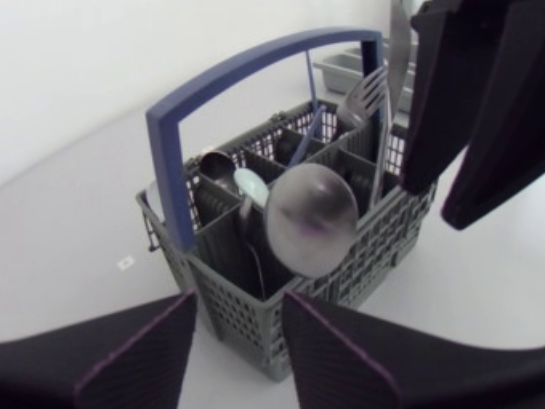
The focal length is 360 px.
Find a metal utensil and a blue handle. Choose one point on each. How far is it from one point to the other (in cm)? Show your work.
Metal utensil: pixel (310, 206), depth ≈ 15.1 cm
Blue handle: pixel (213, 82), depth ≈ 18.0 cm
Difference across the image ≈ 7.8 cm
Depth difference = 18.0 - 15.1 = 2.9 cm
Straight-line distance = √(difference across the image² + depth difference²) = √(7.8² + 2.9²) = 8.3 cm
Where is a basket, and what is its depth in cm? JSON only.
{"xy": [213, 254], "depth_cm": 24.5}
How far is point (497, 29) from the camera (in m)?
0.108
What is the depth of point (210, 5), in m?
0.736
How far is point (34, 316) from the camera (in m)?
0.347
